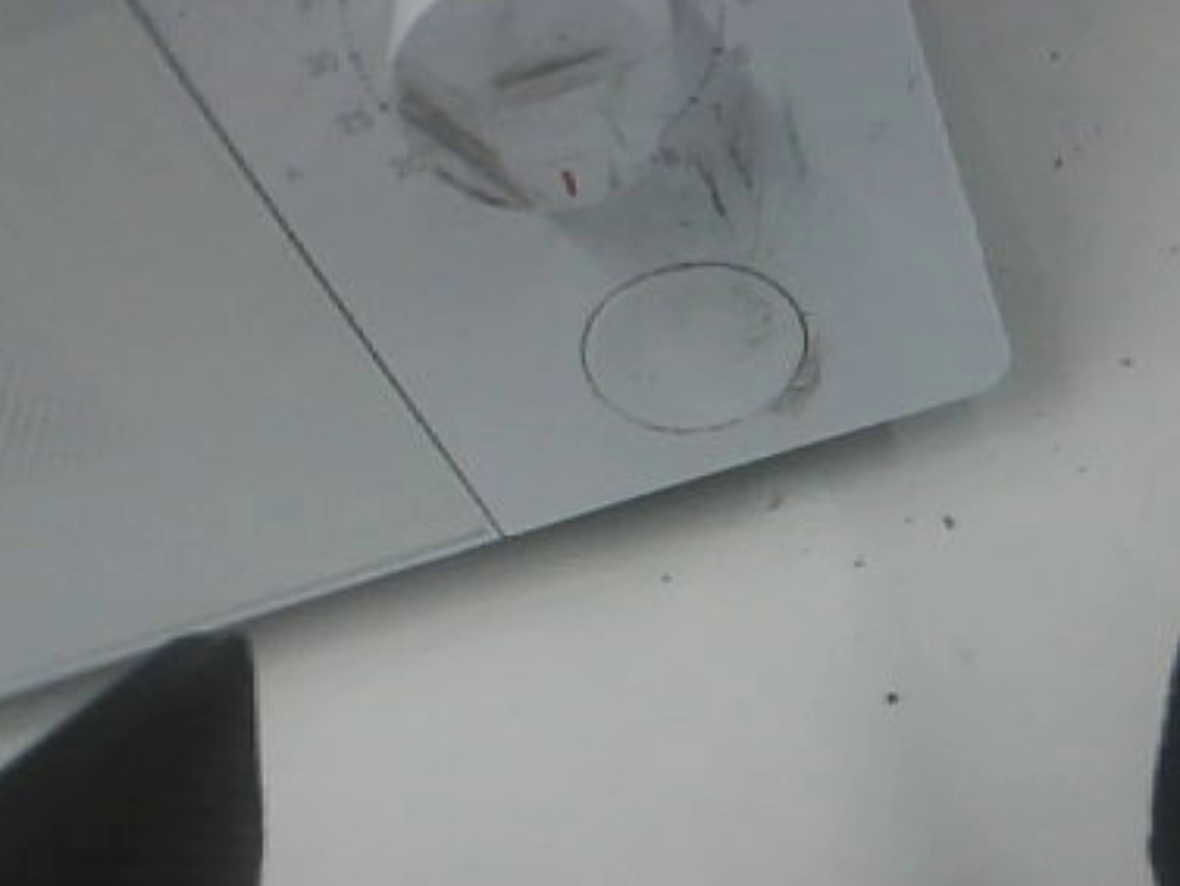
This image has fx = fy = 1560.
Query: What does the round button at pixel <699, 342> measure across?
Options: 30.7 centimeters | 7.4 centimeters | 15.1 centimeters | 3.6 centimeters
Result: 3.6 centimeters
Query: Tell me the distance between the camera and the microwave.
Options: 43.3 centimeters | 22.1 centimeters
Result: 22.1 centimeters
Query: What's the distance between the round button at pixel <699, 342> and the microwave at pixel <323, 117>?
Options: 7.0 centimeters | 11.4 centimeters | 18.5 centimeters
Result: 7.0 centimeters
